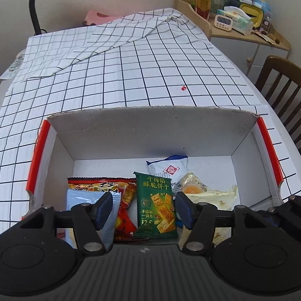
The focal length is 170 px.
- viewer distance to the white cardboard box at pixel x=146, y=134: 0.232 m
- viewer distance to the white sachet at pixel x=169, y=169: 0.254 m
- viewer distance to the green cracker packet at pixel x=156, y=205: 0.203 m
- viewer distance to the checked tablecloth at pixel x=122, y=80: 0.389 m
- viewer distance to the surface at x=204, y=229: 0.073 m
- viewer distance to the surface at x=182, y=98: 0.361 m
